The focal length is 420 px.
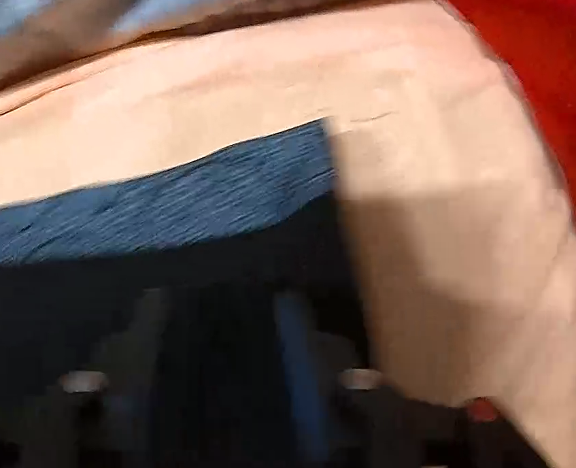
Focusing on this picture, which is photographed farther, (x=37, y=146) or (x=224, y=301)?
(x=37, y=146)

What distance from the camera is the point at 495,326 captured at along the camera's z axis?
6.04 inches

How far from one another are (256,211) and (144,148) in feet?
0.214

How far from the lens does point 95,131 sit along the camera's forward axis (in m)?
0.197

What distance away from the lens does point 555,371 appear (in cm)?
14.6

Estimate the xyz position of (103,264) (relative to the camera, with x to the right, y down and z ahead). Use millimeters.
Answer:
(-85, 16, 183)

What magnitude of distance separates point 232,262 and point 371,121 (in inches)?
3.30

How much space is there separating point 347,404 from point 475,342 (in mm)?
98

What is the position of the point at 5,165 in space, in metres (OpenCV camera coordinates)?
(-0.169, -0.039, 0.210)

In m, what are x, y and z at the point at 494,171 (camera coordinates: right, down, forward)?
(0.088, -0.024, 0.161)

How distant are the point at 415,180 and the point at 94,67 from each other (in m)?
0.174

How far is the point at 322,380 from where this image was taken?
0.086 metres

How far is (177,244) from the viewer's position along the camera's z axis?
0.180 meters

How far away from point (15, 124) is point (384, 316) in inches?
9.03

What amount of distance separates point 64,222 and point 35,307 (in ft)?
0.153

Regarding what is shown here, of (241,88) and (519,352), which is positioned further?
(241,88)

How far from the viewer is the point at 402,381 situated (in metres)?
0.157

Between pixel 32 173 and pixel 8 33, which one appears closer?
pixel 8 33

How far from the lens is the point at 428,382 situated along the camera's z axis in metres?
0.155

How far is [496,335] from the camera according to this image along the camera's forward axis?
153mm

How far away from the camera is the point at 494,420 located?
0.250ft
